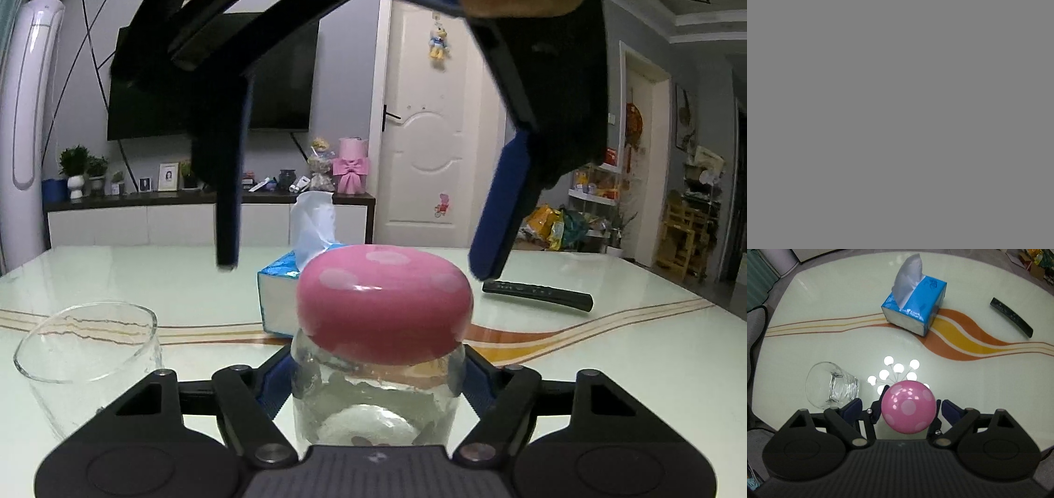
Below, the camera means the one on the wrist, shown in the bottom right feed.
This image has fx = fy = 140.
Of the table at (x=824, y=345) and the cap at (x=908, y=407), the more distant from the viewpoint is the table.
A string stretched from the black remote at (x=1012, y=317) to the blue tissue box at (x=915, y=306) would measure 30.8 centimetres.
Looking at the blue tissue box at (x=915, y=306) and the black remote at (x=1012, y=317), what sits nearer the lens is the blue tissue box.
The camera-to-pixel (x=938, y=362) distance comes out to 30.4 centimetres.
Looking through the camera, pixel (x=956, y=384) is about 29.1 centimetres away.
